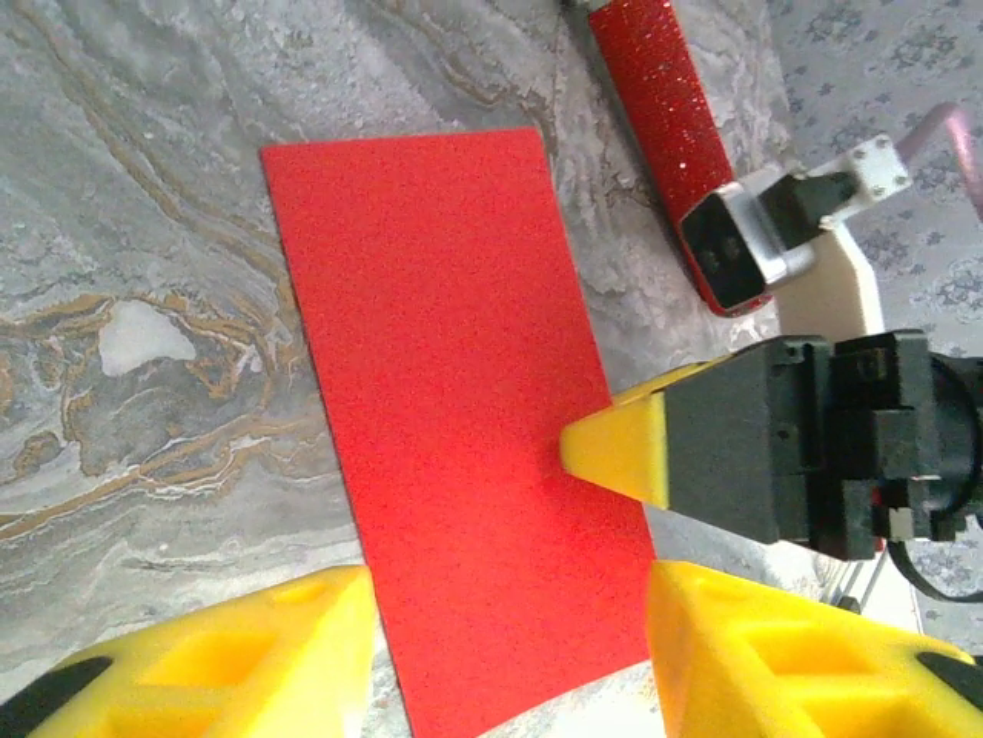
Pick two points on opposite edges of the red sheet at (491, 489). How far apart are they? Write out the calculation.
Real size ≈ 21.9 cm
Endpoints: (397, 138), (547, 696)
Apparent size = √((547 - 397)² + (696 - 138)²) = 578 px
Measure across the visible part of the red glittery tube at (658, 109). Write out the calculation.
Real size ≈ 3.8 cm
Endpoints: (630, 121), (703, 93)
Apparent size = √((703 - 630)² + (121 - 93)²) = 78 px
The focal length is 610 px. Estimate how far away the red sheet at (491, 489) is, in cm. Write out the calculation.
Distance from the camera = focal length × real size / apparent size = 610 × 21.9 / 578 = 23.1 cm
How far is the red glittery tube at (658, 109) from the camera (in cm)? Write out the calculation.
Distance from the camera = focal length × real size / apparent size = 610 × 3.8 / 78 = 29.7 cm
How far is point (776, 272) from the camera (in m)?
0.21
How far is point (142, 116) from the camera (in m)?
0.15
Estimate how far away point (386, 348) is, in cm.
20.1
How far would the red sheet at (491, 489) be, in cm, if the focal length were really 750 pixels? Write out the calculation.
Distance from the camera = focal length × real size / apparent size = 750 × 21.9 / 578 = 28.4 cm
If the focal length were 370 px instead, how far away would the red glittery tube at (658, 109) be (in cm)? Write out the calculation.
Distance from the camera = focal length × real size / apparent size = 370 × 3.8 / 78 = 18.0 cm
